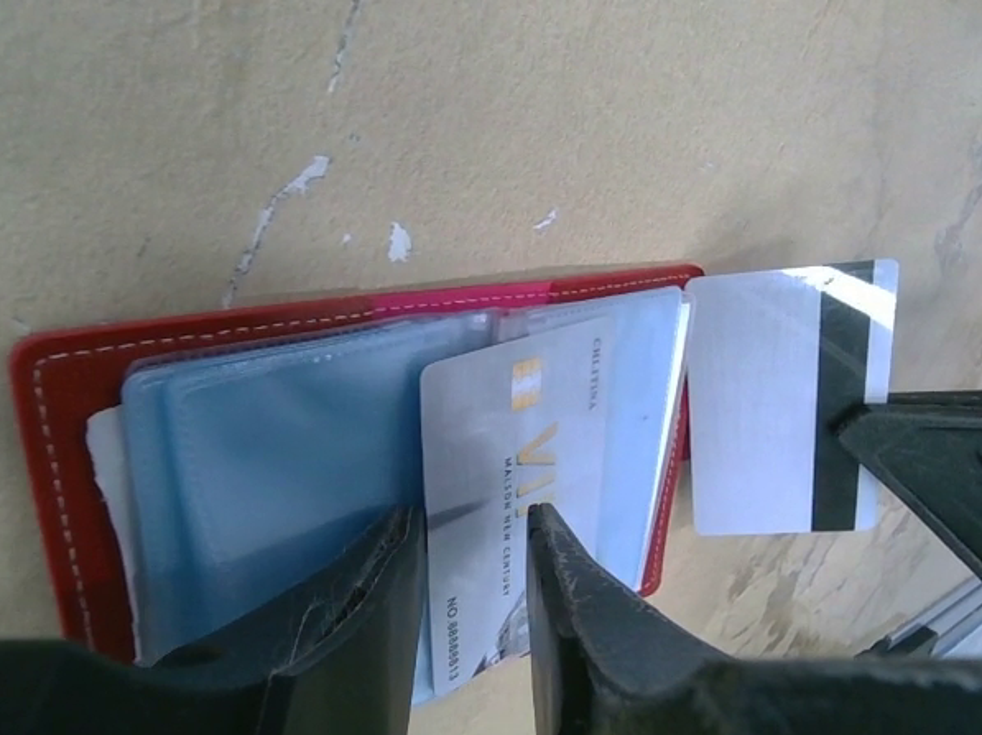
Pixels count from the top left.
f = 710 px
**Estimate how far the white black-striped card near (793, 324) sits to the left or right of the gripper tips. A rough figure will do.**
8 cm to the right

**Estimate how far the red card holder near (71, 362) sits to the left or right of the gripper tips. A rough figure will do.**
6 cm to the left

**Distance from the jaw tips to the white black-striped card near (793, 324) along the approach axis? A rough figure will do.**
6 cm

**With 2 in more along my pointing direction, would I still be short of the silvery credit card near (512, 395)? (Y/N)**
N

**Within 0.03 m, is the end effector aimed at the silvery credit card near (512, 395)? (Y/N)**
Y

